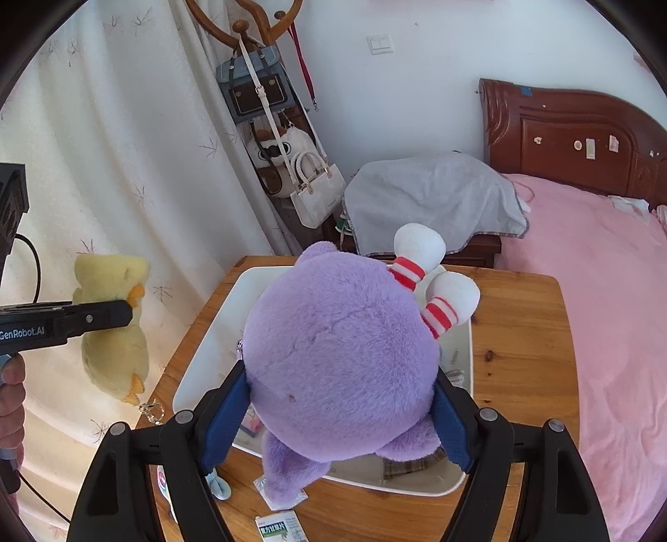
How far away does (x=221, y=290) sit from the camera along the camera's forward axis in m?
0.492

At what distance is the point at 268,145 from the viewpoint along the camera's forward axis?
71.4 cm

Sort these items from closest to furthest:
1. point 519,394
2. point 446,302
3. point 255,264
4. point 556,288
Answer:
point 446,302 → point 519,394 → point 556,288 → point 255,264

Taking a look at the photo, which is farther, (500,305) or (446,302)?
(500,305)

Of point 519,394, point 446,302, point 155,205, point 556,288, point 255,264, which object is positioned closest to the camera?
point 446,302

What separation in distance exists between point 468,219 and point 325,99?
0.682 meters

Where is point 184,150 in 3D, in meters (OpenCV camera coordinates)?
(-0.309, -0.259, 0.434)

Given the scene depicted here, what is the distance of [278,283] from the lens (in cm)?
9.9

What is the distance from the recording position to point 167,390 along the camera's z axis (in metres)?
0.334

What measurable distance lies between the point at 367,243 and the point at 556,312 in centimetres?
51.8

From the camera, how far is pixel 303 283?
94 millimetres

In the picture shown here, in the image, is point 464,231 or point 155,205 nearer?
point 155,205

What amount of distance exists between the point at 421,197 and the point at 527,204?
329 millimetres

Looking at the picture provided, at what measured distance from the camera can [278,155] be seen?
28.72 inches

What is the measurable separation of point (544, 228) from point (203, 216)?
2.738ft

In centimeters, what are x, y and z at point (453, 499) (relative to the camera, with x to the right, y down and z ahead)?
(11.6, 21.3, 15.2)

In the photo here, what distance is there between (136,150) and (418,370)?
51.4 cm

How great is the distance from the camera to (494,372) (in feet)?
0.779

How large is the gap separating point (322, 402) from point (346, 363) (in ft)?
0.052

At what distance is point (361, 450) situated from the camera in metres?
0.078

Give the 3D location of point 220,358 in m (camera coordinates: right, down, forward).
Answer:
(-0.149, 0.111, 0.301)

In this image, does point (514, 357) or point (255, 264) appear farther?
point (255, 264)

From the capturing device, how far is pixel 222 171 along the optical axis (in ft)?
1.675
